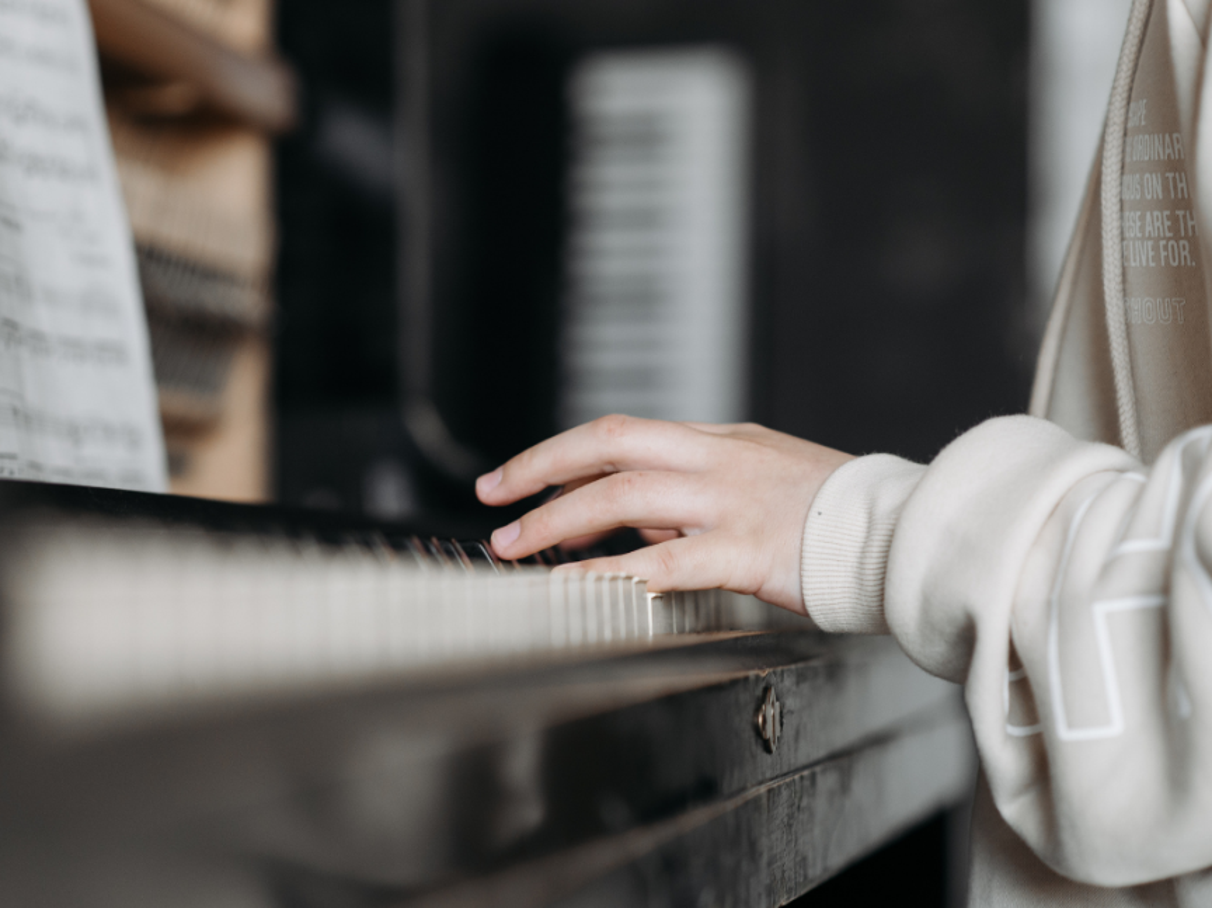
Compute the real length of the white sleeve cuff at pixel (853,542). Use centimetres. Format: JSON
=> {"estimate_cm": 8.0}
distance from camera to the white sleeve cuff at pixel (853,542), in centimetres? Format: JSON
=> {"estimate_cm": 71.8}
